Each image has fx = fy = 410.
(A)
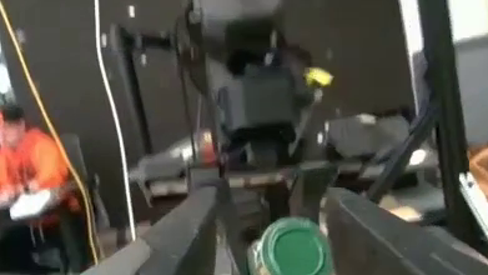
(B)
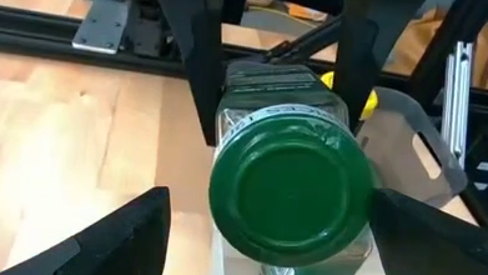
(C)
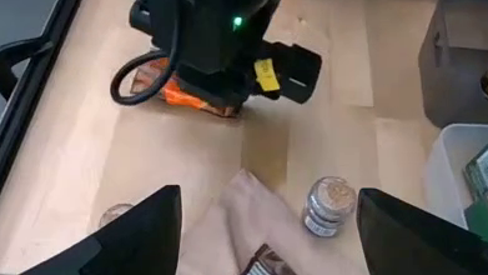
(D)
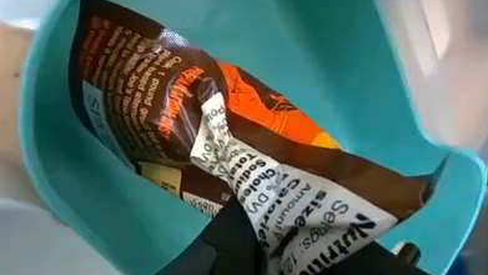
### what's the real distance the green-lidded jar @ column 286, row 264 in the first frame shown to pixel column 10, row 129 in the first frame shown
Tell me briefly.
Approximately 291 cm.

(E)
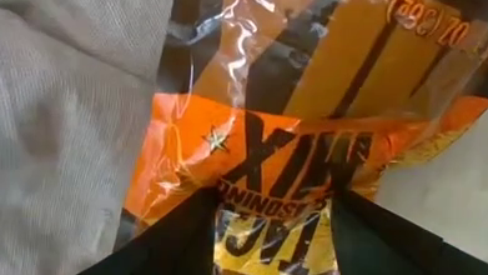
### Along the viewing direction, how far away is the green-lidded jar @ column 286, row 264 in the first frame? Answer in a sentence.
That's 24 cm.

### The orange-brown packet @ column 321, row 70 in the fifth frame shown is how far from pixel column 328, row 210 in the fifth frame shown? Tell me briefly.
Roughly 4 cm.

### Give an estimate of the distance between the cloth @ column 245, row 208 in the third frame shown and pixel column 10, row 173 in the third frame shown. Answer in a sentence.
It comes to 25 cm.

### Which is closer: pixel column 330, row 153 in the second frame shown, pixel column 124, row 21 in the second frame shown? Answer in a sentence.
Pixel column 330, row 153 in the second frame shown is the nearer one.

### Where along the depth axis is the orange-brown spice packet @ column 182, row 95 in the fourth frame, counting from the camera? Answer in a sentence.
It's roughly 10 cm from the lens.

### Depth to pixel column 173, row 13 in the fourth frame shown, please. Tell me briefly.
About 17 cm.

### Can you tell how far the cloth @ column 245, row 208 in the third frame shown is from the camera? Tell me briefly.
About 39 cm.

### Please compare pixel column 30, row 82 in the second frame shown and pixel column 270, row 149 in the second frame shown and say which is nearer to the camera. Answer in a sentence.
It looks like pixel column 270, row 149 in the second frame shown is nearer.

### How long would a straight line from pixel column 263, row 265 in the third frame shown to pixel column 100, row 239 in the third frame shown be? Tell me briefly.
About 30 cm, straight-line.

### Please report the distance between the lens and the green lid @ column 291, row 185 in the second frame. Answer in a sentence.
It's roughly 11 cm from the lens.

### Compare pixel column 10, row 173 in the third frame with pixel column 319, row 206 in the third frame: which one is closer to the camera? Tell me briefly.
pixel column 319, row 206 in the third frame

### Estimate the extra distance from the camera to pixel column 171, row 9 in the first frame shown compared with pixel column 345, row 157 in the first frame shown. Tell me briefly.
About 306 cm.

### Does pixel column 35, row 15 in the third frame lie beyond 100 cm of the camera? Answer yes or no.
yes

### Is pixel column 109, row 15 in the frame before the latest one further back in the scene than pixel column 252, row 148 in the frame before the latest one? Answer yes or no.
yes

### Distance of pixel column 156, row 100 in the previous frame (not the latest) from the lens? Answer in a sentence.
It's roughly 10 cm from the lens.

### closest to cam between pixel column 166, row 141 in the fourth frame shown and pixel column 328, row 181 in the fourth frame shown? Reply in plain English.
Pixel column 328, row 181 in the fourth frame shown, I think.

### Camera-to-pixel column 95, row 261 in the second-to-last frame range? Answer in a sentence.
Pixel column 95, row 261 in the second-to-last frame sits about 17 cm away.

